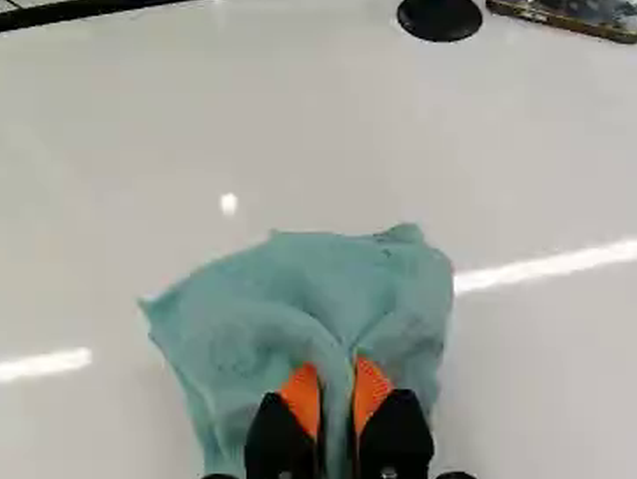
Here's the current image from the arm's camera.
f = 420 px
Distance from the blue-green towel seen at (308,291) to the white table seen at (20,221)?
Close to 292 mm.
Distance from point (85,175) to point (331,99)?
Close to 227 mm.
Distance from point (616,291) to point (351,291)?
Close to 236 mm.
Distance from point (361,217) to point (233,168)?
Close to 119 mm.
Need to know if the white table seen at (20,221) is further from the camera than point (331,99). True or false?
false
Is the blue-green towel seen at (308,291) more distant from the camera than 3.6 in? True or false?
true
